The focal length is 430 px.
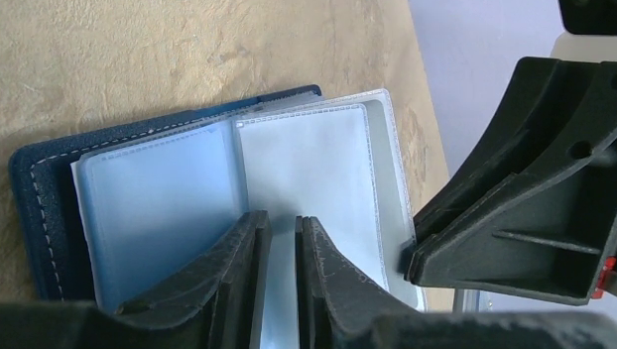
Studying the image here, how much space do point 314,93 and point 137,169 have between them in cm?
12.2

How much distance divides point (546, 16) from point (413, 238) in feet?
1.254

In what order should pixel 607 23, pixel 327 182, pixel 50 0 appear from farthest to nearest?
pixel 607 23, pixel 327 182, pixel 50 0

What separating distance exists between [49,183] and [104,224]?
0.016m

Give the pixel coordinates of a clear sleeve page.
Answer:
[303, 161]

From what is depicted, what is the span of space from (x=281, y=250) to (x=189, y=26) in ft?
0.278

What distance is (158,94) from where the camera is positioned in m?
0.129

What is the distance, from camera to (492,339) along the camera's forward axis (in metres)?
0.033

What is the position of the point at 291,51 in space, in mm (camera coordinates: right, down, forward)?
(-9, -61, 206)

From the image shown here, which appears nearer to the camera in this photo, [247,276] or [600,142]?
[247,276]

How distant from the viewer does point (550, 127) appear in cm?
19.6

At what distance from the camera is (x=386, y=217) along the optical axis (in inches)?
6.19

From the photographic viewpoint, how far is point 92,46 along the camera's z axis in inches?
4.35

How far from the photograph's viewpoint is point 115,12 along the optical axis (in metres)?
0.118

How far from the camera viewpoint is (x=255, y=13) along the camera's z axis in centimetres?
18.0

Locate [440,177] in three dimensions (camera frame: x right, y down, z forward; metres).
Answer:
(0.152, 0.004, 0.493)

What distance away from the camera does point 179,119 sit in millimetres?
135

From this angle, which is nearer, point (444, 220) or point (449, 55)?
point (444, 220)
